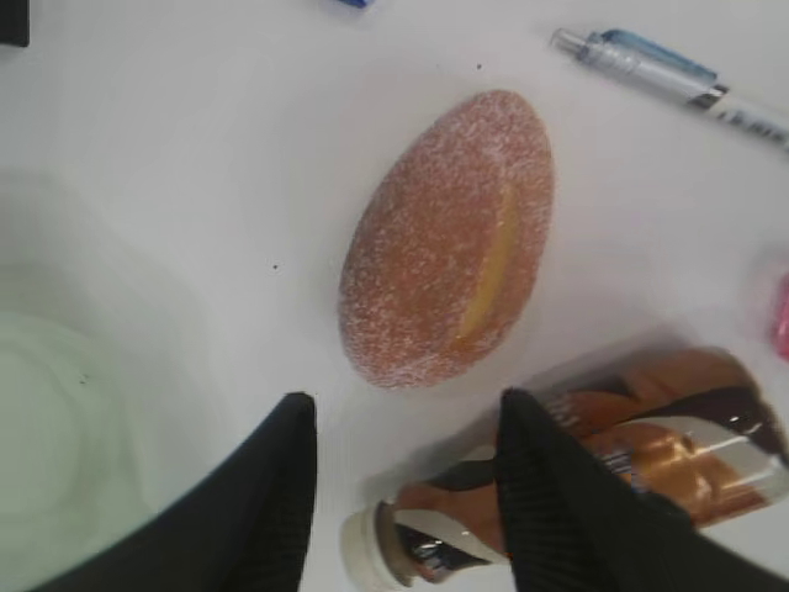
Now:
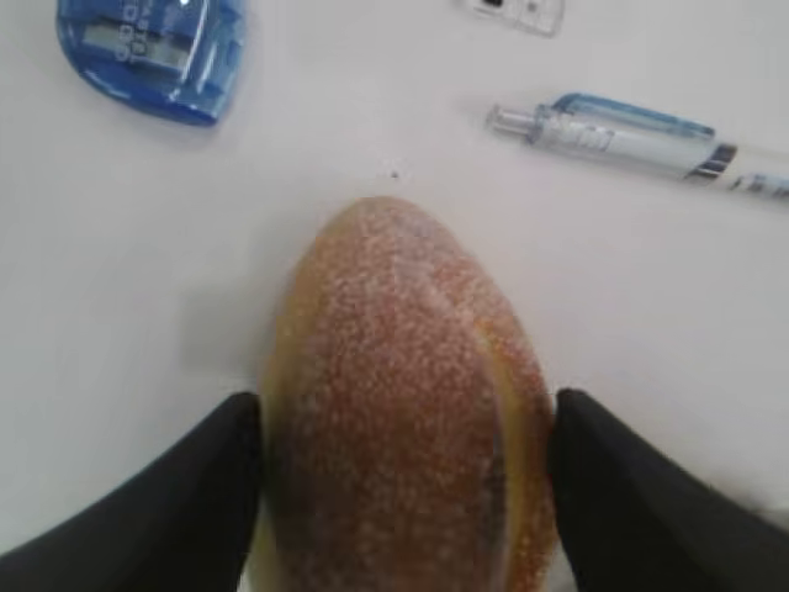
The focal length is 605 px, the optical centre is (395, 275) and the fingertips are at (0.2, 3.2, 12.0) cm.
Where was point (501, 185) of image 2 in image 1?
[553, 86]
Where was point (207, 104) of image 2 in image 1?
out of view
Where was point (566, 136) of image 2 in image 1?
[605, 58]
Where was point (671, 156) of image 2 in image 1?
[678, 86]
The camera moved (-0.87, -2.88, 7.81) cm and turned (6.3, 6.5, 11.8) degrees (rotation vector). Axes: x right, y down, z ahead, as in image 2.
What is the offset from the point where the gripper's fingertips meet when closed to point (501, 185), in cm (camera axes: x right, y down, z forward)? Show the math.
In image 1: (553, 86)
Lens distortion: small
Corrected for the turn = (553, 86) rotated by (-6.3, -6.5, -11.8) degrees = (445, 140)
Parallax in x = 445 - 501 = -56 px
Pixels from centre = 445 - 395 = 50 px
Depth = (focal length * move right - pixels from centre * move ahead) / parallax = (605 * (-0.87) - 50 * 7.81) / (-56) = (-526.35 - 390.5) / (-56) = -916.85 / (-56) = 16.4 cm
Right of the camera = (x - centre x) * depth / focal length = (501 - 395) * 16.4 / 605 = 2.9 cm
Down from the camera = (y - centre y) * depth / focal length = (185 - 275) * 16.4 / 605 = -2.4 cm
From the fingertips = (right, down, depth) - fingertips = (2.9, -2.4, 16.4) - (0.2, 3.2, 12.0) = (2.7, -5.6, 4.4) cm
Between the fingers? no
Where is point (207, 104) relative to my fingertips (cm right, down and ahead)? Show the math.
In image 1: out of view, so can't triangulate
Estimated depth: about 14.9 cm
Right of the camera = (x - centre x) * depth / focal length = (207 - 395) * 14.9 / 605 = -4.6 cm
Down from the camera = (y - centre y) * depth / focal length = (104 - 275) * 14.9 / 605 = -4.2 cm
From the fingertips = (right, down, depth) - fingertips = (-4.6, -4.2, 14.9) - (0.2, 3.2, 12.0) = (-4.8, -7.4, 2.9) cm
Between the fingers? no
